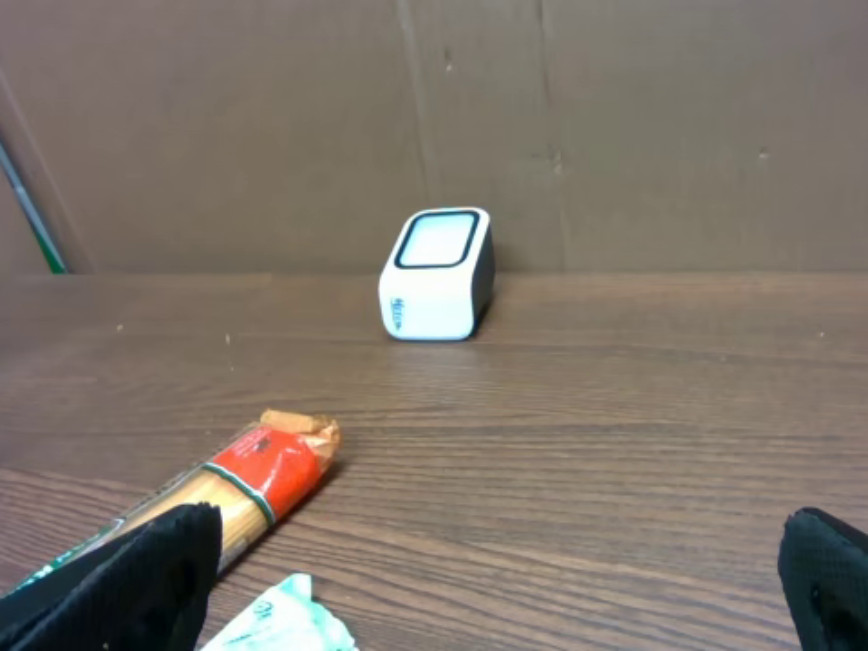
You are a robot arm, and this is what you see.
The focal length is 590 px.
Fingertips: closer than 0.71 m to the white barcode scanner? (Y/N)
Y
